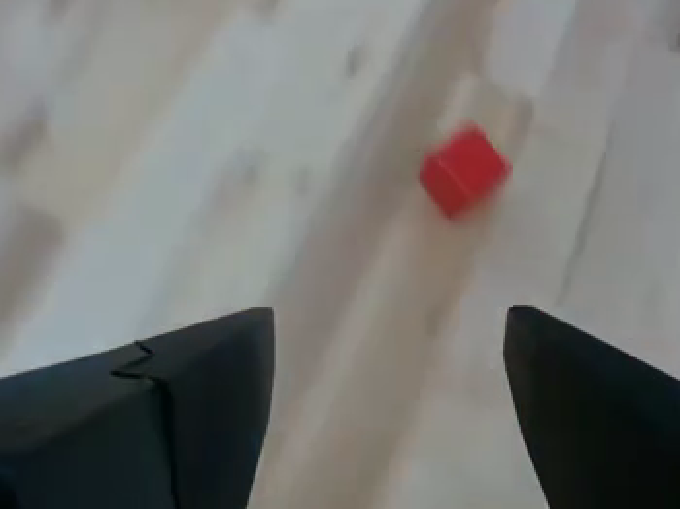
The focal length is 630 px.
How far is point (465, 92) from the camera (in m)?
0.349
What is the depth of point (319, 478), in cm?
26.4
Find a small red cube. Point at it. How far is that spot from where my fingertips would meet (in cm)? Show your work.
Where the fingertips would meet: pixel (390, 338), depth ≈ 11.0 cm
Small red cube: pixel (467, 169), depth ≈ 29.7 cm
Forward = object depth − fingertip depth = 29.7 − 11.0 = 18.7 cm
Right of the fingertips ≈ 5.3 cm
Down from the fingertips ≈ -4.7 cm
Distance = √(forward² + right² + down²) = √(18.7² + 5.3² + (-4.7)²) = 20.0 cm
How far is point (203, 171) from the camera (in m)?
0.308
